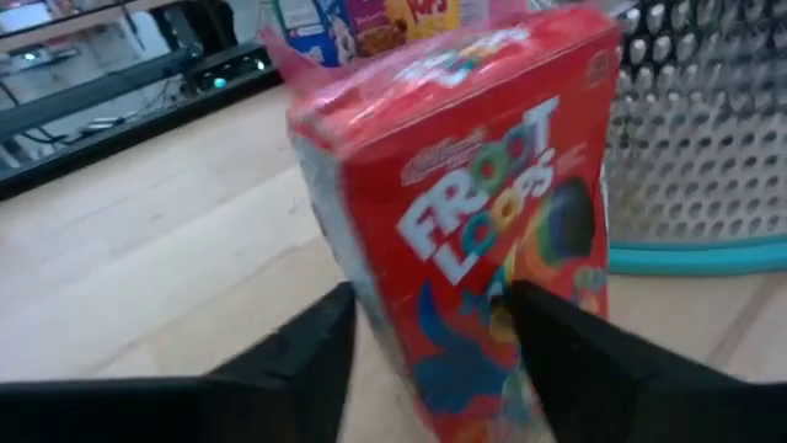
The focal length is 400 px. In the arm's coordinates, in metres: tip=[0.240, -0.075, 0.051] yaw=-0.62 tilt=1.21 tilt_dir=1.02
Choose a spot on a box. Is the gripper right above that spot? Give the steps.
Box: at (467, 234)
Going straight down, the gripper lands at: (433, 295)
Offset right in the image ≈ 0.011 m
Offset up in the image ≈ -0.002 m
Image right, in the arm's axes = (cos(yaw), sin(yaw)) = (cos(-0.62), sin(-0.62)) = (0.814, -0.581)
Image up, in the arm's axes = (-sin(yaw), cos(yaw)) = (0.581, 0.814)
Move = offset right × image right + offset up × image up = 0.011 × (0.814, -0.581) + (-0.002) × (0.581, 0.814) = (0.008, -0.008) m
New position = tip + move = (0.240, -0.075) + (0.008, -0.008) = (0.248, -0.083) m
Length of the move = √(0.008² + (-0.008)²) = 0.011 m
Lined up (within 0.02 m)? 0.011 < 0.02, so yes
